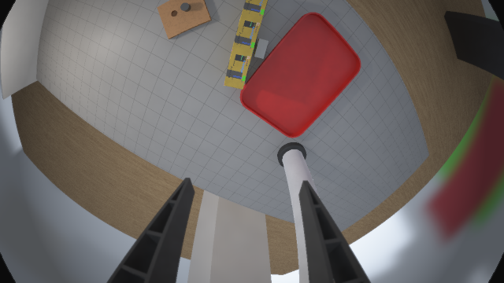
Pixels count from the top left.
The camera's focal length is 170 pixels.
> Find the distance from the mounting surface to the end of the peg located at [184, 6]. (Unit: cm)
About 1.7 cm.
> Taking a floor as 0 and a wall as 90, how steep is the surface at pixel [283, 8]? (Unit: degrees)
About 0 deg.
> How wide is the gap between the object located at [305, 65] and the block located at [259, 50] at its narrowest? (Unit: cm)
About 0.7 cm.
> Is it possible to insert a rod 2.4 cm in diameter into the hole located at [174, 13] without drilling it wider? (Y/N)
N.
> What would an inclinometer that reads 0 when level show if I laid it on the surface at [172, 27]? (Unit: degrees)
About 0 deg.
